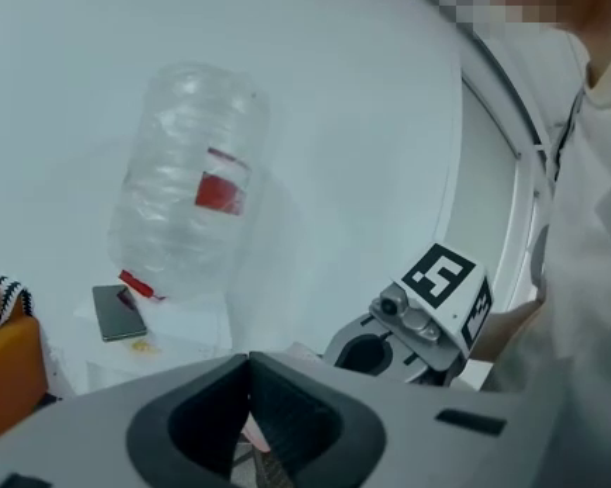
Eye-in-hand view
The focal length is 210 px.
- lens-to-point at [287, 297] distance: 74 cm
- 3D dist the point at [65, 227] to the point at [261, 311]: 72 cm
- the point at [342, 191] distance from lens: 76 cm
